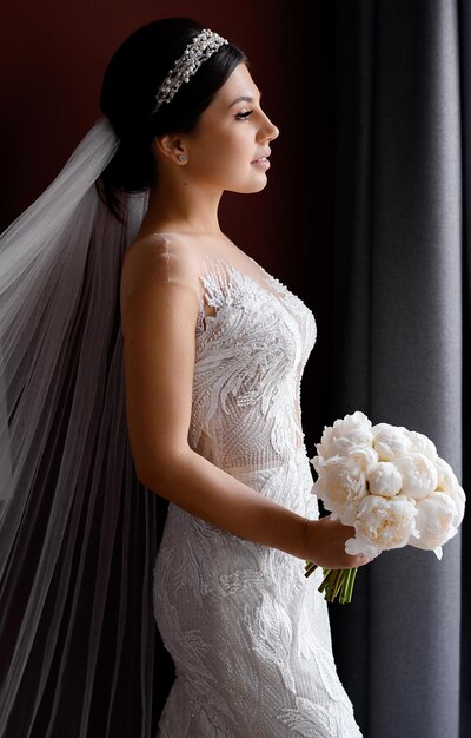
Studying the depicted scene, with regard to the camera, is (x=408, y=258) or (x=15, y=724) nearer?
(x=15, y=724)

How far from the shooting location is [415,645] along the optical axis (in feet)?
8.40

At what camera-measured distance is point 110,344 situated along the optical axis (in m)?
2.18

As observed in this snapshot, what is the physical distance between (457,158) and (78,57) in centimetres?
94

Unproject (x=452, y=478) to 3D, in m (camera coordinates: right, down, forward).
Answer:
(0.37, 0.19, 1.73)

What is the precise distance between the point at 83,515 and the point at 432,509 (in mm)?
805

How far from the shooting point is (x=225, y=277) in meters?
2.00

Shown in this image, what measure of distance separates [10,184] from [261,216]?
0.72 metres

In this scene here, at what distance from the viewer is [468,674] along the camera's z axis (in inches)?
106

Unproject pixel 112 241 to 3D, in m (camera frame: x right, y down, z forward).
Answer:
(-0.27, -0.28, 2.20)

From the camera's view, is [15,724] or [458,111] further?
[458,111]

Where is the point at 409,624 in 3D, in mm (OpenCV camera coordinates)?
(438, 643, 2562)

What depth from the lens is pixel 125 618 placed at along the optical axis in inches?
86.4

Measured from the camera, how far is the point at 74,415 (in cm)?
209

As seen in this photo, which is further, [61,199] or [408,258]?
[408,258]

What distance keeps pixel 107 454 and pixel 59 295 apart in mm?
352

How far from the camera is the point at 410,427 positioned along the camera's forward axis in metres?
2.55

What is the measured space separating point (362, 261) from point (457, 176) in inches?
12.7

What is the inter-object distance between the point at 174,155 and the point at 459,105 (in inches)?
32.9

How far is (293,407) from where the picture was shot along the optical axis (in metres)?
2.11

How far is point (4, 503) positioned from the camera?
1.96 meters
